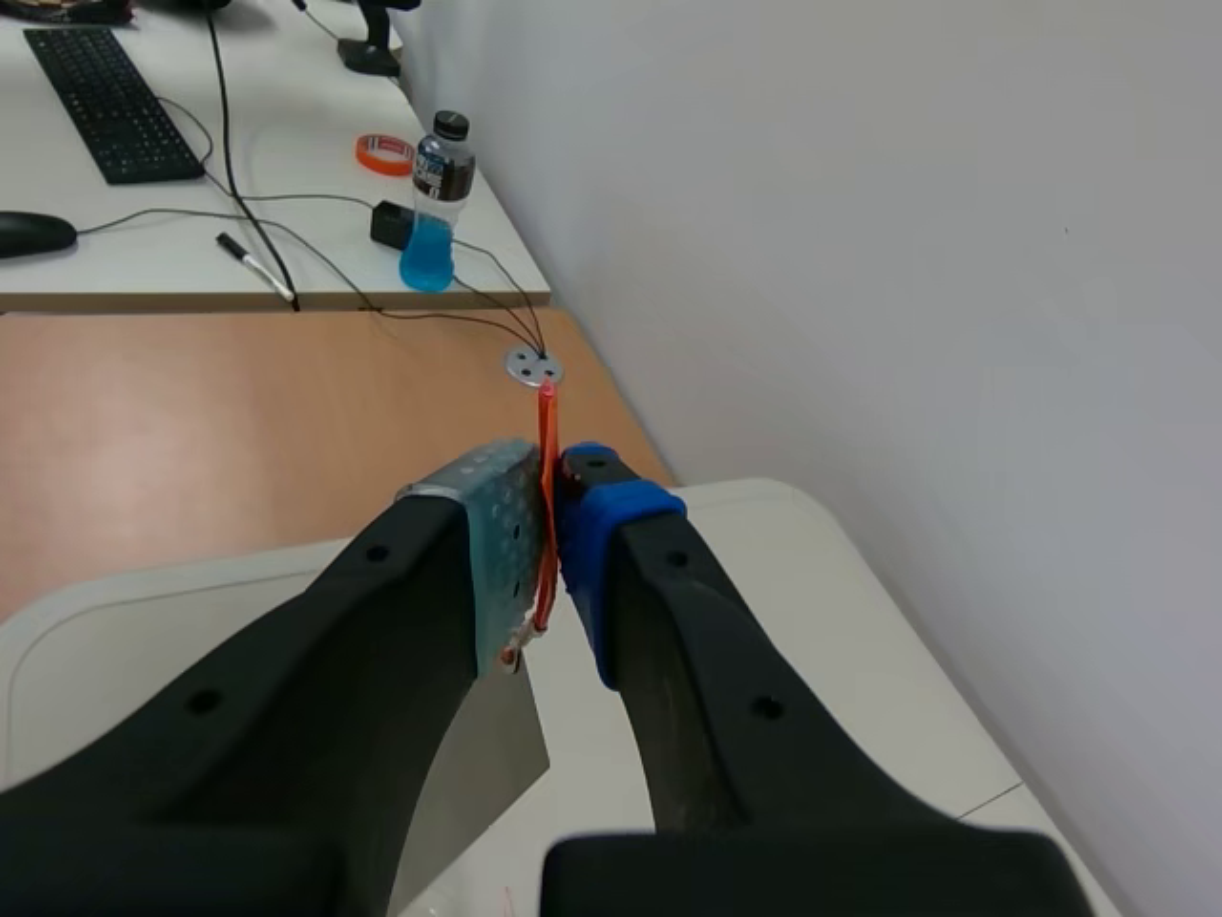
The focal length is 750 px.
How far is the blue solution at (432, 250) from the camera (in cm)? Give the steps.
Actual size ≈ 9.4 cm
Opposite edges: (419, 290), (442, 221)
Size in the image = sqrt((442 - 419)^2 + (290 - 221)^2) = 73 px
Distance = focal length * actual size / size in the image = 750 * 9.4 / 73 = 96.6 cm
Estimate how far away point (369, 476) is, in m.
0.757
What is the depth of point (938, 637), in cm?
62.7
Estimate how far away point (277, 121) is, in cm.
113.2
